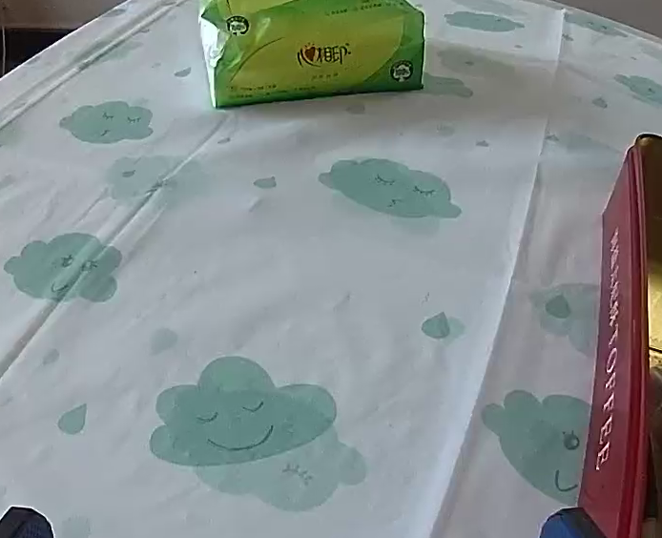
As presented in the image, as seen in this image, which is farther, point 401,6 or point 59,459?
point 401,6

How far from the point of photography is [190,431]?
20.0 centimetres

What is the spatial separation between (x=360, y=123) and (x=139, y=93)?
0.498 feet

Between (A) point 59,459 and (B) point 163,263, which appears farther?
(B) point 163,263

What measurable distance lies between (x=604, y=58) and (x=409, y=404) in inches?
15.00

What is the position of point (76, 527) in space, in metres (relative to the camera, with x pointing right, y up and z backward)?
(-0.086, -0.086, -0.172)

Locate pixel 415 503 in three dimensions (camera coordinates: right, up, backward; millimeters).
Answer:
(29, -77, -183)

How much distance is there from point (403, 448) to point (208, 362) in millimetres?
81

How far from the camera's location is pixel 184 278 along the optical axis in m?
0.253

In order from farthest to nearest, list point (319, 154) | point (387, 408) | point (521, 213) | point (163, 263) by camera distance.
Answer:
point (319, 154) > point (521, 213) > point (163, 263) > point (387, 408)

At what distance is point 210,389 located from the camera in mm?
213

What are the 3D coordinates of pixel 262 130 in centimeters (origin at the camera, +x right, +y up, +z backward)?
(-3.9, 8.1, -33.4)

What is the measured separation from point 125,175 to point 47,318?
100mm

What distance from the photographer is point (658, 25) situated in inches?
38.90

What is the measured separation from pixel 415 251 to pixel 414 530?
129 mm

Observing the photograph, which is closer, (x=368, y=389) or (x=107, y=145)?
(x=368, y=389)

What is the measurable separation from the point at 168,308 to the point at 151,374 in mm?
33

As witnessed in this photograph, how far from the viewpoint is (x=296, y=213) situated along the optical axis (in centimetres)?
28.2

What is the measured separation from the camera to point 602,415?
0.190 metres

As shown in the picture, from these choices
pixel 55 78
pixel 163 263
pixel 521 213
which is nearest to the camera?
pixel 163 263

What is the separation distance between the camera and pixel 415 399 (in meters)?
0.212

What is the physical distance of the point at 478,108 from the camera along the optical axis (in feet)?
1.177

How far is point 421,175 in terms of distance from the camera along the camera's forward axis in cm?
30.5
